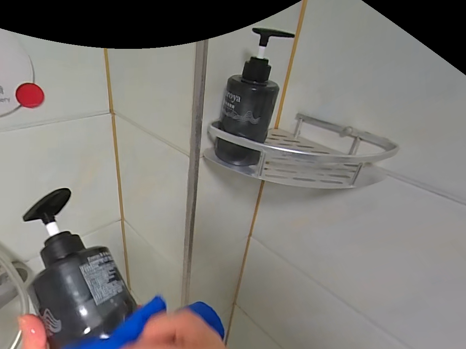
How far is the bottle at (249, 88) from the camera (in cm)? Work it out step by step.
Edges: (268, 28), (230, 164)
Actual span ≈ 19.4 cm
Apparent span = √((268 − 230)² + (164 − 28)²) = 141 px
Focal length ≈ 270 px
Depth = focal length × actual span / apparent span = 270 × 19.4 / 141 = 37.1 cm
